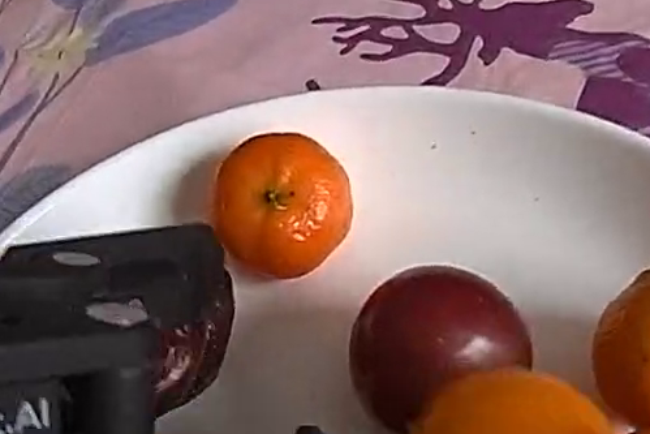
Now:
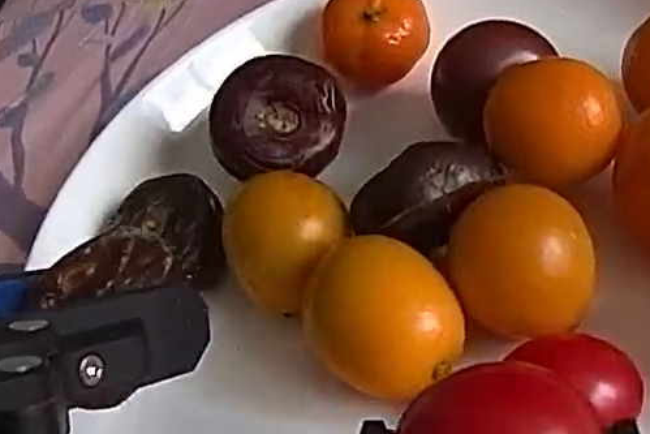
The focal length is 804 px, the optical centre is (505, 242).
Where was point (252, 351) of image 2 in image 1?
out of view
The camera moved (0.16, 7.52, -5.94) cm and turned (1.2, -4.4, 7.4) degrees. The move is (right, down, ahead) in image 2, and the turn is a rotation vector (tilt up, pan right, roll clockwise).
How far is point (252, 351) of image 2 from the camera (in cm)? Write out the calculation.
In image 1: out of view, so can't triangulate
Depth ≈ 21.5 cm
